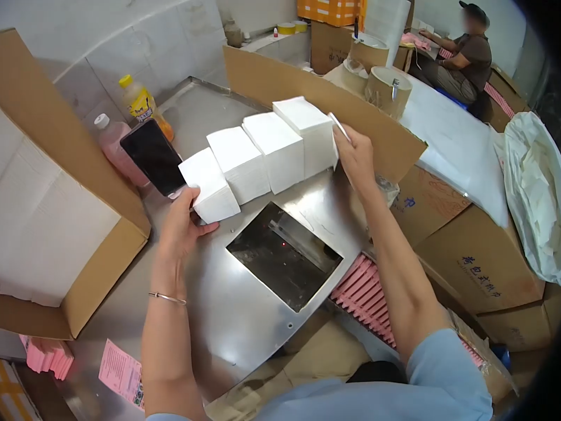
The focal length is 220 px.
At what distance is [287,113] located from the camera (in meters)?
0.353

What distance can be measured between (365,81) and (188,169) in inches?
17.52

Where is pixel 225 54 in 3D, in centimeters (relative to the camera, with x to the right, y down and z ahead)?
(-11.6, -36.7, 39.7)

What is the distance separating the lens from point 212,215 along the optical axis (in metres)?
0.361

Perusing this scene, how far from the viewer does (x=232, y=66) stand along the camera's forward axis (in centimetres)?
42.2

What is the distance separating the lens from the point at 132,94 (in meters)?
0.320

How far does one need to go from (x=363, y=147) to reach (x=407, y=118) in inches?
9.05

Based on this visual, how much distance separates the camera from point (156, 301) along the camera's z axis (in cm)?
24.2

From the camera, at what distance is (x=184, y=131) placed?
50.7 cm

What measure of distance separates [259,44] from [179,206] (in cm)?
88.5

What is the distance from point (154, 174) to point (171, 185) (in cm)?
5.1

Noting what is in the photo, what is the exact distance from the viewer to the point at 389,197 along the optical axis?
1.340 feet

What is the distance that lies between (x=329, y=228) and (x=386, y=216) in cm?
11.8

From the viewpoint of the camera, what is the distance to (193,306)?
0.359 m

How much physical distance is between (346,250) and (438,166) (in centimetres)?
29.1

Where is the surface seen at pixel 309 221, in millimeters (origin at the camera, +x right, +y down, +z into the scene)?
(53, 20, 397)

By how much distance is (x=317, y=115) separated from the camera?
0.350 meters

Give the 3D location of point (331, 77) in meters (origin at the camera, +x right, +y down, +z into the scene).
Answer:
(0.150, -0.358, 0.497)
